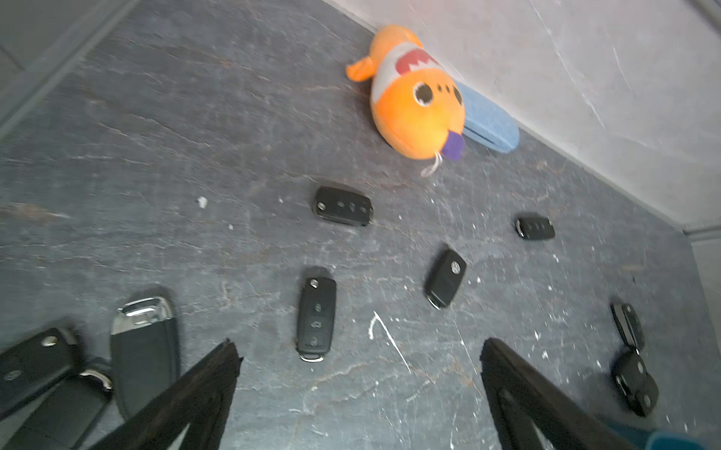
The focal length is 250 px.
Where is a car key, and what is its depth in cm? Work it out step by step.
Pixel: (316, 308)
Edge pixels: (297, 317), (333, 321)
Span in pixels = sqrt((333 - 297)^2 + (321 - 317)^2) = 36 px
Real span ≈ 3.3 cm
Distance = focal length * real span / span in pixels = 250 * 3.3 / 36 = 22.9 cm
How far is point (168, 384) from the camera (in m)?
0.186
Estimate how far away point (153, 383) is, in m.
0.183
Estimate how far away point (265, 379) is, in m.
0.220
